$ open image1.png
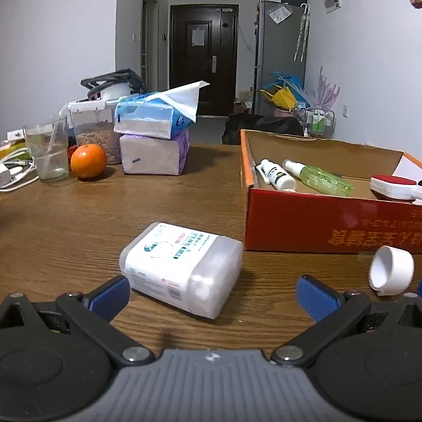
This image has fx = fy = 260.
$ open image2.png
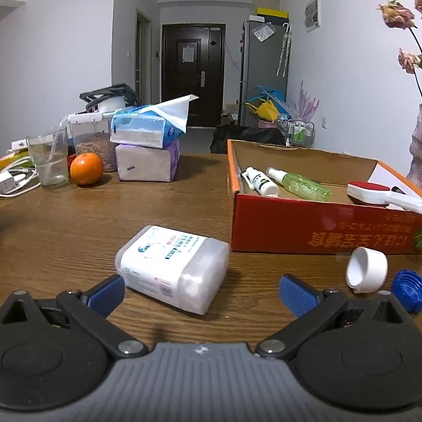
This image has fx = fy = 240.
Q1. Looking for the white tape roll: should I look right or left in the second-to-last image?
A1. Right

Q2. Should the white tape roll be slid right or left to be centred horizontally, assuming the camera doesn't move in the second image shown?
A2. Left

